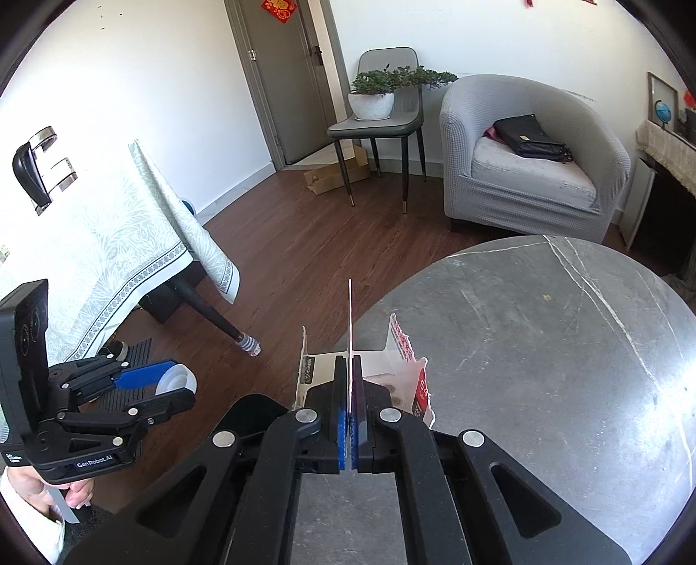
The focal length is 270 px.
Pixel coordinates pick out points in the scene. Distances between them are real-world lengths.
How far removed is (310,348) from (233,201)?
5.029 ft

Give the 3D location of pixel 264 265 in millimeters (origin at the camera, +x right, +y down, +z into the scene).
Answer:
(-375, -126, 1160)

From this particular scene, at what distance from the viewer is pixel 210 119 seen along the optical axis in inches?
55.82

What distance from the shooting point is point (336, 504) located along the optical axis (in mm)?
112

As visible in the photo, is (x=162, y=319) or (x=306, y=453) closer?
(x=306, y=453)

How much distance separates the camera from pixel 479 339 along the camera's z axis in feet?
0.540

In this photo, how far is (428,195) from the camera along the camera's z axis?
4.341 feet

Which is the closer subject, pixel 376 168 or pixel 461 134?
pixel 461 134

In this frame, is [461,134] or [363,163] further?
[363,163]

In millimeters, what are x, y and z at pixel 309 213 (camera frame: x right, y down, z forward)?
(-207, -440, 1415)

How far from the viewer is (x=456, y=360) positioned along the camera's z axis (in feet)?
0.521

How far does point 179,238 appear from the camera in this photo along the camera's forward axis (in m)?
0.441

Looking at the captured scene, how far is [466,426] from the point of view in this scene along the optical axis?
12.9cm

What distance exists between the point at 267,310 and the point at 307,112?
2.037m

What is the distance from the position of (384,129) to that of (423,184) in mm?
544

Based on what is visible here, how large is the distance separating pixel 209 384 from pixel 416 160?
5.152 ft

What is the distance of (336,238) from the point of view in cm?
118.8

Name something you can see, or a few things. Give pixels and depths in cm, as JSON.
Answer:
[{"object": "round grey marble table", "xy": [544, 370], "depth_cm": 13.7}]
